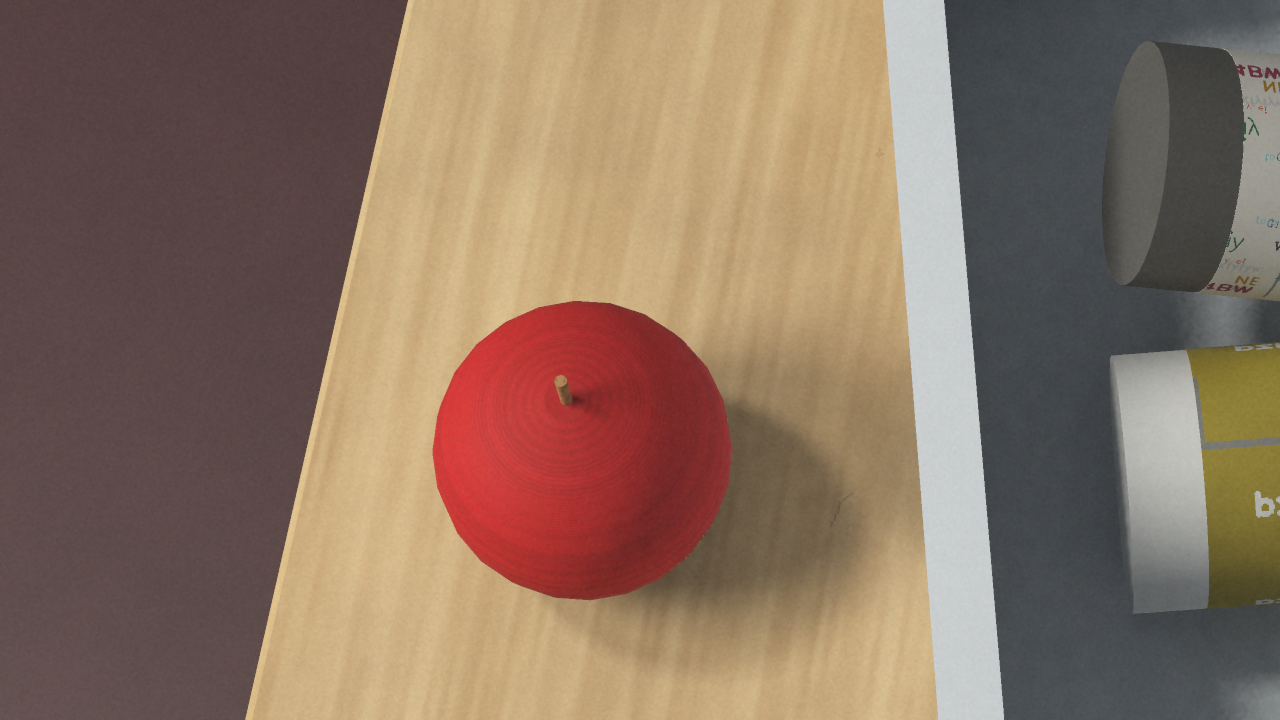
> Judging from the image, how far is pixel (653, 516) from pixel (1075, 685) (millimetres)?
97 mm
> So is pixel (1091, 459) further from the camera than 1000 mm, would you say?
no
> Depth reading at pixel (850, 75) (millimetres)?
874 mm
> Depth ordering question: pixel (67, 22) in front of pixel (1075, 685) relative to the camera?
no
> For this image, determine the depth of pixel (653, 516). I need it in millimetres.
792 mm
> Estimate how far pixel (1209, 717) lies from pixel (980, 567) in the physical scene. I need it in millimetres.
86 mm
> How far apart are pixel (1091, 459) and pixel (67, 22) in real space, point to point (millimetres)?
1041 mm
> Please report the distance between the lens and pixel (980, 567). I need it in millimetres.
748 mm
